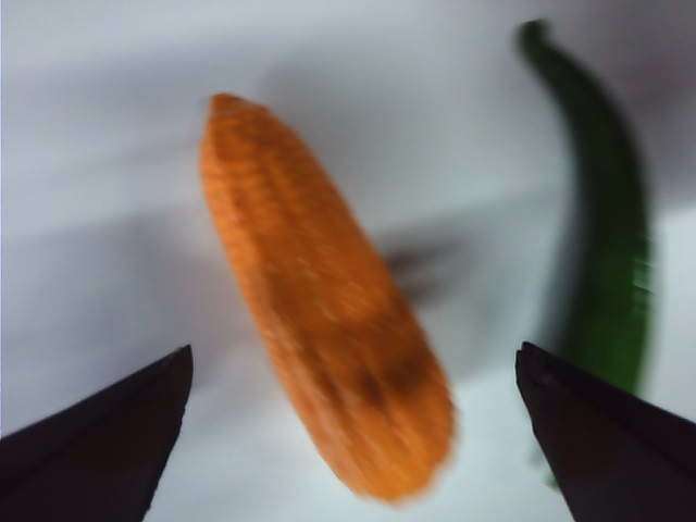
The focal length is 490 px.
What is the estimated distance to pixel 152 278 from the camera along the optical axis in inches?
7.17

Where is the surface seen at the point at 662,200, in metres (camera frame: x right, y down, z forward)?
(0.129, -0.026, 0.210)

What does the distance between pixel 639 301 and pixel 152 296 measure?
179 millimetres

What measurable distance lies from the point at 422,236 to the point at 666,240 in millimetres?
105

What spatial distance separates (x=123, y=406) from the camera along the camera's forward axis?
84 mm

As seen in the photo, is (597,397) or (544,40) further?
(544,40)

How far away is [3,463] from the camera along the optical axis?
63 millimetres

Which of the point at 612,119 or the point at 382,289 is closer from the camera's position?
the point at 382,289

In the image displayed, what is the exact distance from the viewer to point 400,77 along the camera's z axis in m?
0.198

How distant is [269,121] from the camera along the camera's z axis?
149 millimetres

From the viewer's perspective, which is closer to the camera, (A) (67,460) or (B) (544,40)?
(A) (67,460)

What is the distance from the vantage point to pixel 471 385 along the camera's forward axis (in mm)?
198

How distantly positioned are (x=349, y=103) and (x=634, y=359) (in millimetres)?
143

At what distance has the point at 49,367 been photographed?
0.177 m

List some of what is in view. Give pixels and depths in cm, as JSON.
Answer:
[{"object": "corn", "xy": [327, 315], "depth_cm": 13.0}, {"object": "cucumber", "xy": [604, 239], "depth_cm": 19.0}]

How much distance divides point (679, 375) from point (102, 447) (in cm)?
22.0

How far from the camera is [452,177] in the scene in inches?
7.85

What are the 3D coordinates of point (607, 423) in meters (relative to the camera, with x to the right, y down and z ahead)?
(0.040, 0.026, 0.080)
